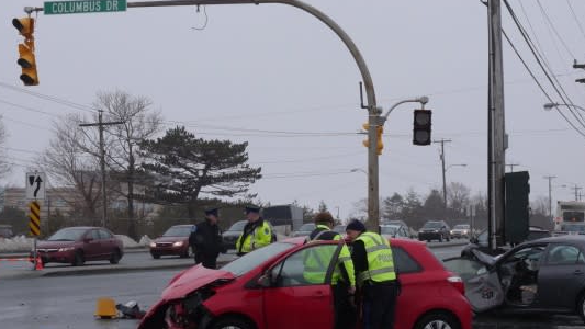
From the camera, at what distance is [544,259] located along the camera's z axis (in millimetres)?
15650

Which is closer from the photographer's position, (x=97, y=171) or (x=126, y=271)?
(x=126, y=271)

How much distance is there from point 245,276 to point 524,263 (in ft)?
23.7

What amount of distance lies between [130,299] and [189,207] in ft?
175

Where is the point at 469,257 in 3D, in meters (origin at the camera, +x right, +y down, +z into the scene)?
(3.01, 1.58, 16.51)

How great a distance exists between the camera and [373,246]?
10.6 m

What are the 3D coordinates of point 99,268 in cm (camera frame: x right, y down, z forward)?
(-597, 320, 3011)

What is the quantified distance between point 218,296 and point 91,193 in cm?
7088

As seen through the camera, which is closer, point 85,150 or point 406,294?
point 406,294

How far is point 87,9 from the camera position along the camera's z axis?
17773 millimetres

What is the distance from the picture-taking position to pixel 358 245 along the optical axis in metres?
10.7

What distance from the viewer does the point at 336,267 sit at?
10937mm

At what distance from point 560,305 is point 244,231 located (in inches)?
202

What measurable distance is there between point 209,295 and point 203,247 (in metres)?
5.08

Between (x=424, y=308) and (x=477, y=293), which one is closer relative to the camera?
(x=424, y=308)

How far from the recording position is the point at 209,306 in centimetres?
1052

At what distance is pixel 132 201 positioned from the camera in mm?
74563

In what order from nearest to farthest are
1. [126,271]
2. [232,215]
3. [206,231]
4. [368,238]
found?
[368,238]
[206,231]
[126,271]
[232,215]

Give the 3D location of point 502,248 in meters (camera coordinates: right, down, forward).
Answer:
(4.50, 1.80, 20.74)

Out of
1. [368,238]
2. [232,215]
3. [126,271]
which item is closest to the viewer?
[368,238]

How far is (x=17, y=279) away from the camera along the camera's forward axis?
26.0 metres

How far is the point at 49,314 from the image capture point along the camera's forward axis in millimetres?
16734

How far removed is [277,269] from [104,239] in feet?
78.1
